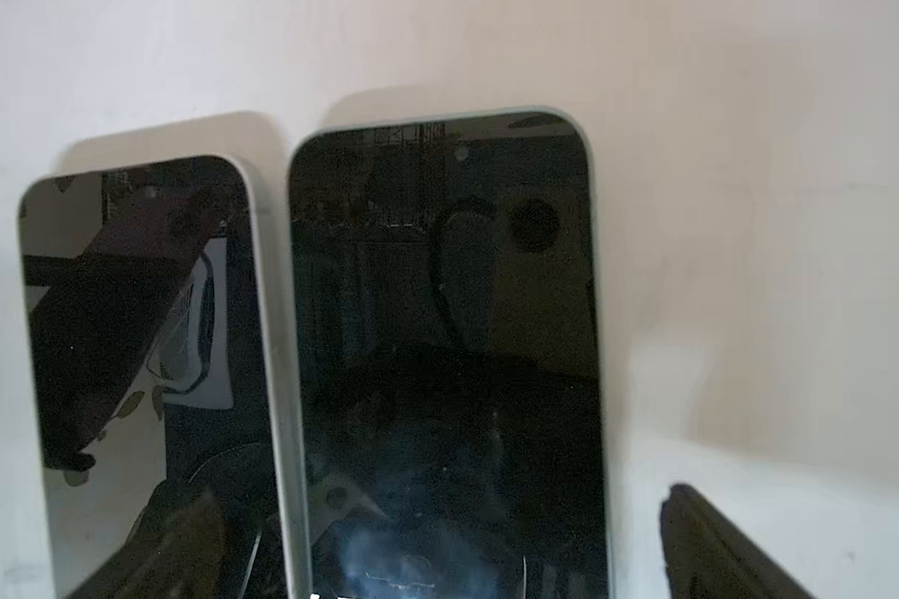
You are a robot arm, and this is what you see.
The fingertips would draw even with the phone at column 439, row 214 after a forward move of 39 millimetres.
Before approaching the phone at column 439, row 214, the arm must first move 1 millimetre right and 41 millimetres up.
